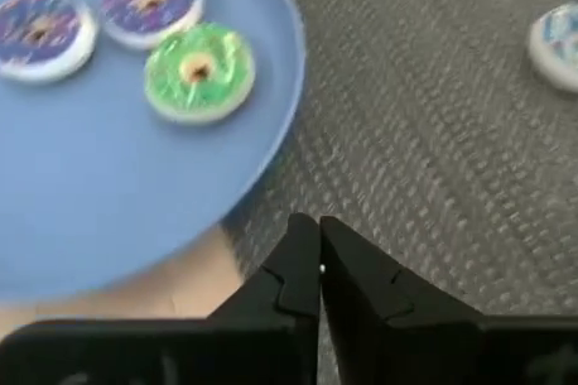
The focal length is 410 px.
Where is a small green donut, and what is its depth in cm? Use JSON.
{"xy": [200, 63], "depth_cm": 18.1}
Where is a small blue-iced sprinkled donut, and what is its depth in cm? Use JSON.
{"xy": [41, 25], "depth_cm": 19.2}
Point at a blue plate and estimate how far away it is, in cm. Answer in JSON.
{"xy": [46, 189], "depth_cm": 16.8}
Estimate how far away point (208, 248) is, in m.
0.16
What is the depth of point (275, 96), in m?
0.18
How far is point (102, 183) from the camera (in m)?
0.17
